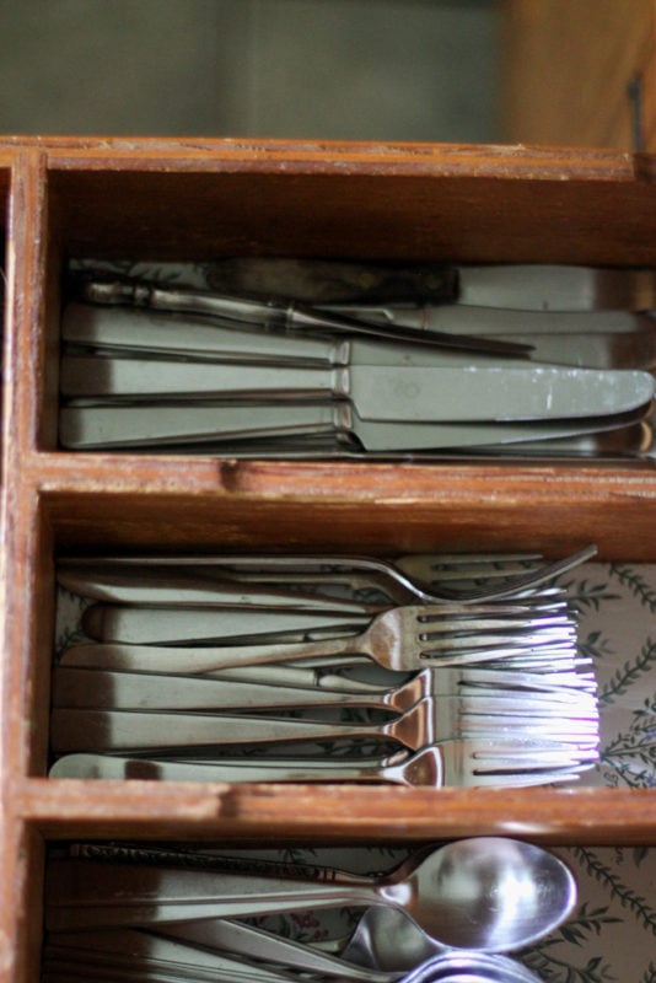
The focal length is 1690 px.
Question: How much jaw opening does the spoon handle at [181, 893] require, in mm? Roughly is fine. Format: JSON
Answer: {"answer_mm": 17}

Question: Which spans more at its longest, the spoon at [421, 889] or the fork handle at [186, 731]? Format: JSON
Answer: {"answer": "spoon"}

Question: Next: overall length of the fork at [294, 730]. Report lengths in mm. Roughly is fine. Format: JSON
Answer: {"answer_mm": 192}

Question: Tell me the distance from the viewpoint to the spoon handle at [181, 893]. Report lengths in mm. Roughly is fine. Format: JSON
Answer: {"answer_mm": 578}

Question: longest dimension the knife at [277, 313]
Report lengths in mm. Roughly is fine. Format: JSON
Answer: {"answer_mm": 165}

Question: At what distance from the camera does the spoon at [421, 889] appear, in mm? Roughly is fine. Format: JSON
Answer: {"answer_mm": 582}

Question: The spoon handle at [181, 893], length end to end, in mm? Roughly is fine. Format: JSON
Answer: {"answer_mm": 113}

